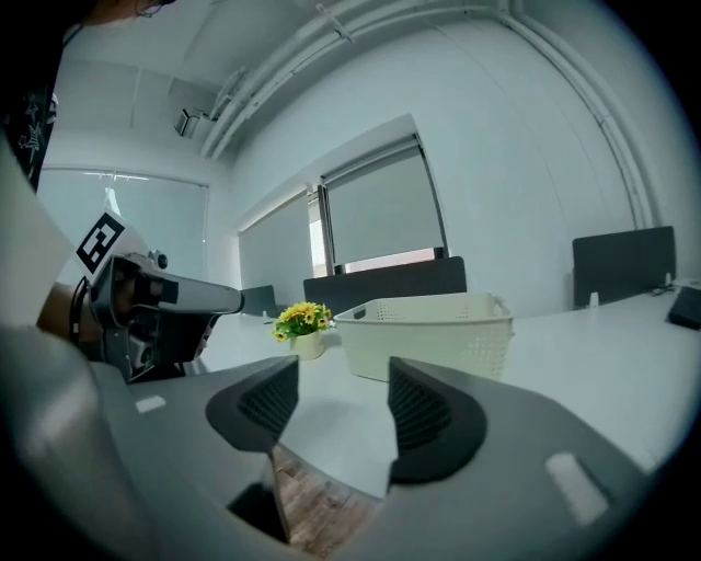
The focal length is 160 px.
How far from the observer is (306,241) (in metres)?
1.19

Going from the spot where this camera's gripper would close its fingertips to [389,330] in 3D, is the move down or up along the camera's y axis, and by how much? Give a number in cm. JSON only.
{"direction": "down", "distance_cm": 4.3}

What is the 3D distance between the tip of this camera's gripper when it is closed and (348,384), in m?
0.29

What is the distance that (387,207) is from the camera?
91.6cm

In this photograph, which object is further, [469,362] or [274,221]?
[274,221]

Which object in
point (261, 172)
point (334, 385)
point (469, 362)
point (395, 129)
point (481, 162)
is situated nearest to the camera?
point (469, 362)

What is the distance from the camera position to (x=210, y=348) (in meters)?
0.57

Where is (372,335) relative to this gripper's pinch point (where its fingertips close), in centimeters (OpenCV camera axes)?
(5.4, 6.0, 20.2)

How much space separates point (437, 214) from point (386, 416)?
0.89m

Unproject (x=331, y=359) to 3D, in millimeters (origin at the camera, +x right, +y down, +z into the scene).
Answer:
(-51, 240, 452)

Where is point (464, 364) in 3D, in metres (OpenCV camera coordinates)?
(0.194, 0.145, 0.225)

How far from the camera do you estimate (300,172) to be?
1026 mm

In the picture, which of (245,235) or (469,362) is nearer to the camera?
(469,362)

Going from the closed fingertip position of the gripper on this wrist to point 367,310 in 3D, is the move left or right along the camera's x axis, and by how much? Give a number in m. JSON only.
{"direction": "right", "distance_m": 0.064}

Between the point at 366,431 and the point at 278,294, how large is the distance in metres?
1.36

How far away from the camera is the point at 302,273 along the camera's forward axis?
1.21 meters

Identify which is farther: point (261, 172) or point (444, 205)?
point (261, 172)

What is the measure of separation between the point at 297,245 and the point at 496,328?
4.111 ft

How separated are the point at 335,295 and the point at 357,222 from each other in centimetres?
50.0

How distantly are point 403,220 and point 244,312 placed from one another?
157.2 cm

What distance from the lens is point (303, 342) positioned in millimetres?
463

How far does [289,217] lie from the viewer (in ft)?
4.19

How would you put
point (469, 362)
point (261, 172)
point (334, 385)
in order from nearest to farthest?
point (469, 362)
point (334, 385)
point (261, 172)

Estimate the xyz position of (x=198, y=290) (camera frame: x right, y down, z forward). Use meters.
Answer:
(-0.123, 0.011, 0.108)

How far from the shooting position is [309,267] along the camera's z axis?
1.17 m

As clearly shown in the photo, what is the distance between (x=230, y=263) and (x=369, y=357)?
6.922 feet

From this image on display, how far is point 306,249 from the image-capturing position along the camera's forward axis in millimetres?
1188
